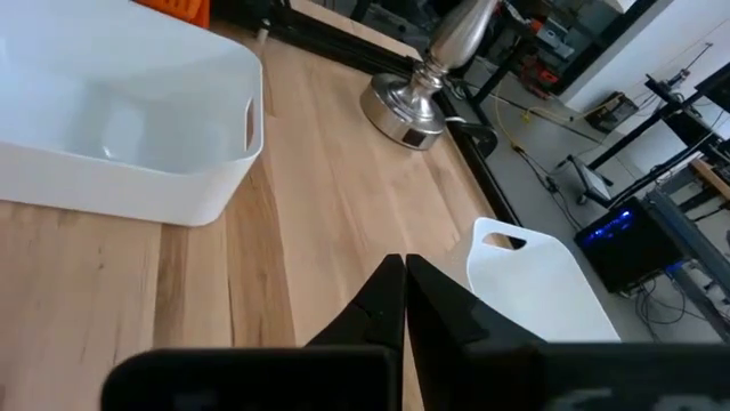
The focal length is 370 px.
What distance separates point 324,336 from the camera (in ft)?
0.200

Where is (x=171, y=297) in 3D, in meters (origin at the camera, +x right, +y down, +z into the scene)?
(-0.127, 0.059, 0.233)

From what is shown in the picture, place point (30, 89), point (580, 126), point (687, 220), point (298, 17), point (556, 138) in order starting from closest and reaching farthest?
point (30, 89) < point (298, 17) < point (687, 220) < point (556, 138) < point (580, 126)

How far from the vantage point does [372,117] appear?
499mm

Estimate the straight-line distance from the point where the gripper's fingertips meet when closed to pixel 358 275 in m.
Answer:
0.219

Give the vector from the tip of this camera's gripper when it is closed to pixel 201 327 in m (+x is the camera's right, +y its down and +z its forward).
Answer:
(-0.118, 0.058, 0.122)

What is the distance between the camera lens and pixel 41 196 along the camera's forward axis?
0.718 ft

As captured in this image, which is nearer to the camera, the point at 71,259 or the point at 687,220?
the point at 71,259

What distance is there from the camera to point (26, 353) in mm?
182

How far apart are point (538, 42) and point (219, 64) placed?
2898 mm

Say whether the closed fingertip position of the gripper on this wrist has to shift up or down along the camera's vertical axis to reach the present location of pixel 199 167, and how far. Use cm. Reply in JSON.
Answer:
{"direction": "up", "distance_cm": 5.0}

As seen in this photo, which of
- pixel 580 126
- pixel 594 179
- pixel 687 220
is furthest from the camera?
pixel 580 126

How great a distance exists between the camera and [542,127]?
3859 millimetres

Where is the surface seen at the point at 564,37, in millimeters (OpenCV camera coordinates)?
(1390, -1215, 2642)

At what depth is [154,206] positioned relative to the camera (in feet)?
0.783

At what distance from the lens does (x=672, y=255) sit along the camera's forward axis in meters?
2.149

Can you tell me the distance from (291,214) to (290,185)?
1.34 inches

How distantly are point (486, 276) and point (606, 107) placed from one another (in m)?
4.766

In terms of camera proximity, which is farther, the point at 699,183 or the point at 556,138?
the point at 556,138

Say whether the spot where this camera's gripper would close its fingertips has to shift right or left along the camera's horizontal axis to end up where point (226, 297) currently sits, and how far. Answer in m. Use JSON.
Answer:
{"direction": "left", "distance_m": 0.110}

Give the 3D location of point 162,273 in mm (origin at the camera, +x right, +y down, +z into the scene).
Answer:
(-137, 45, 239)

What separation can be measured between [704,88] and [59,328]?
341.7cm

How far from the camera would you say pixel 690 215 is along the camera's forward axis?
2.587 m

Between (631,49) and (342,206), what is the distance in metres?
4.657

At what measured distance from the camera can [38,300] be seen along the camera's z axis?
0.197 meters

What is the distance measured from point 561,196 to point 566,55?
106.9 centimetres

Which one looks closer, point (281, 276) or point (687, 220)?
point (281, 276)
